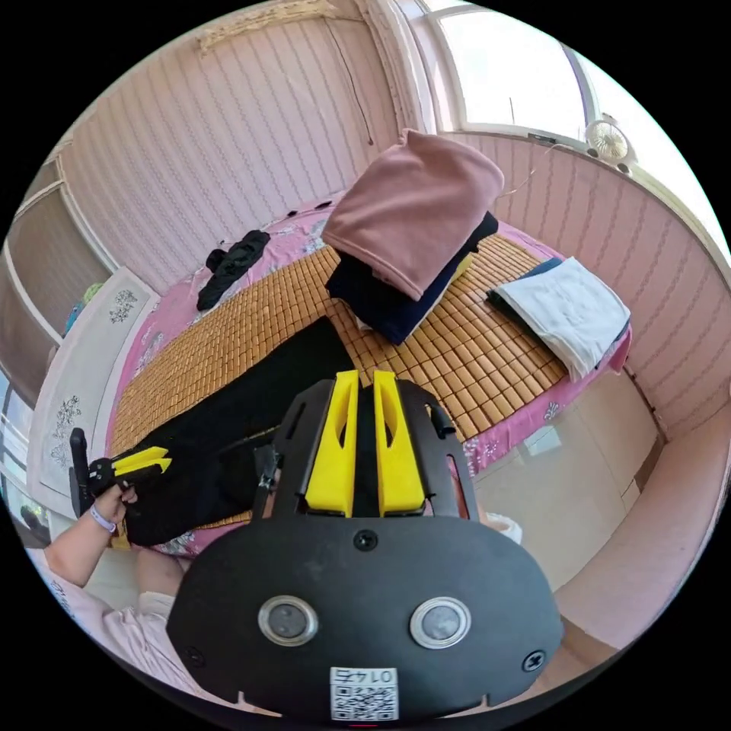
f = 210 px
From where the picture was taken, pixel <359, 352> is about 44.1 centimeters away.
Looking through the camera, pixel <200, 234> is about 120.3 centimeters away.
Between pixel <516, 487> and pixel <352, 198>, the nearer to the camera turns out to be pixel <352, 198>.
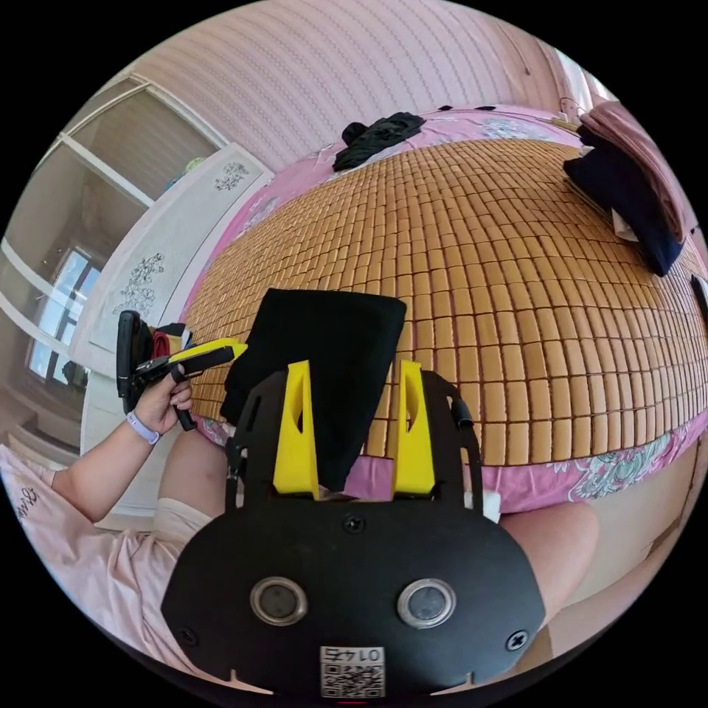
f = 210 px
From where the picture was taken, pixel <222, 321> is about 52.6 centimeters away.
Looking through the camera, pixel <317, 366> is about 28.4 centimeters away.
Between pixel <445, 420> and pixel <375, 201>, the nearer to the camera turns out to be pixel <445, 420>.
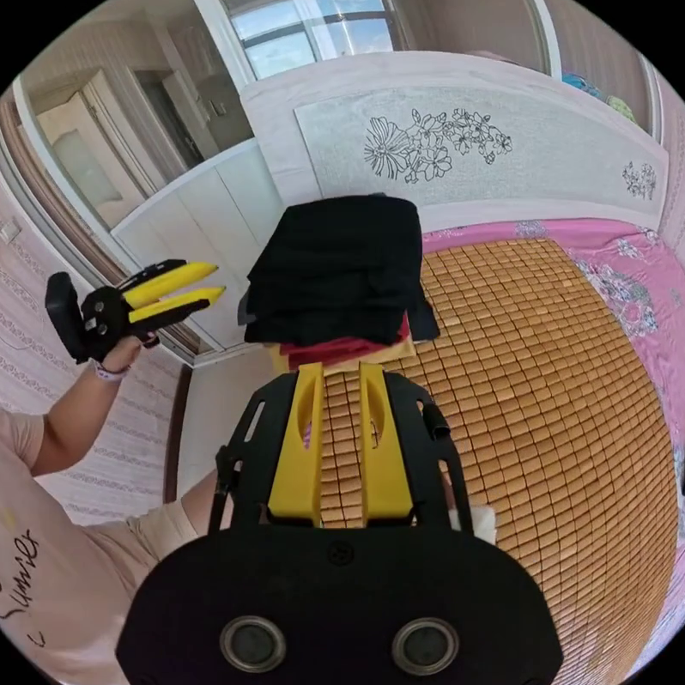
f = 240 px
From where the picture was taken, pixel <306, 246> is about 38.6 centimeters away.
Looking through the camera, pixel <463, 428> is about 35.6 centimeters away.
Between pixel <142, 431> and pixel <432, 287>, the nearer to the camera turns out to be pixel <432, 287>.
